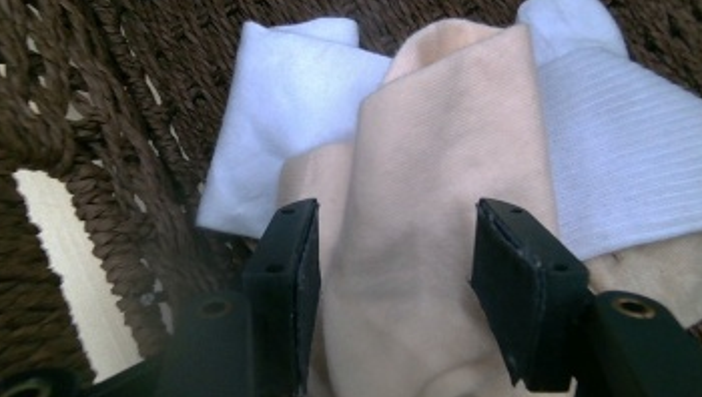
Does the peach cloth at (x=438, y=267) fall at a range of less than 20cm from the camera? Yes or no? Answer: Yes
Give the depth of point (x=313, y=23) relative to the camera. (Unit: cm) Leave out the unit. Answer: 17.1
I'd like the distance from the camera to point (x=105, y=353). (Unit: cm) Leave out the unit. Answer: 17.5
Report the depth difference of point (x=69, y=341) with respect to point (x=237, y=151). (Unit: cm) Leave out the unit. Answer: -6.9
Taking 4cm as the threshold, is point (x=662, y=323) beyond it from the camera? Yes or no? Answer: Yes
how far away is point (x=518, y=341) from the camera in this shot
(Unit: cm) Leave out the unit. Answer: 7.6
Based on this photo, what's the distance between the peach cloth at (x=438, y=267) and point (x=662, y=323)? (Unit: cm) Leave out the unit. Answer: 4.7
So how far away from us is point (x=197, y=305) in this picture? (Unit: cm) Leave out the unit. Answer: 6.9
